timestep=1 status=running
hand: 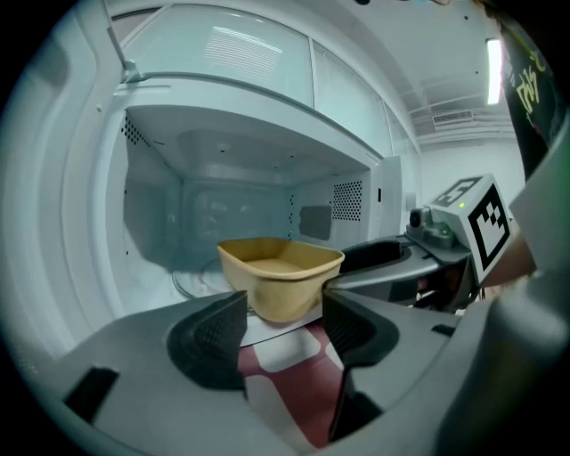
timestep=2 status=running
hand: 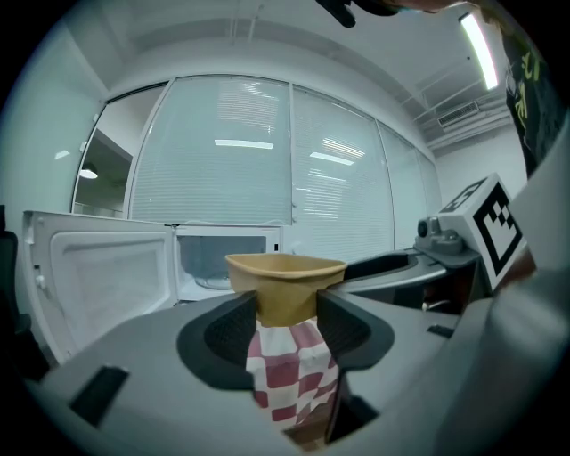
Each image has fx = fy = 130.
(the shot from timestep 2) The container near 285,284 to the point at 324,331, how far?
~2.2 inches
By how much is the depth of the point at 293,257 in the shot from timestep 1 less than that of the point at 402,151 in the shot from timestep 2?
47.4 inches
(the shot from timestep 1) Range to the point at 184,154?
~5.6 inches
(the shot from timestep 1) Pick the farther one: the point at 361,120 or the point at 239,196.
the point at 361,120
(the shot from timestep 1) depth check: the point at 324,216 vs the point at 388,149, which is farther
the point at 388,149
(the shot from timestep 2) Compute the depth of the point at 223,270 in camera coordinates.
~23.5 inches
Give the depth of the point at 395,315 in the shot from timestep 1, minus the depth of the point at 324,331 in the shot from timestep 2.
-2.1 inches
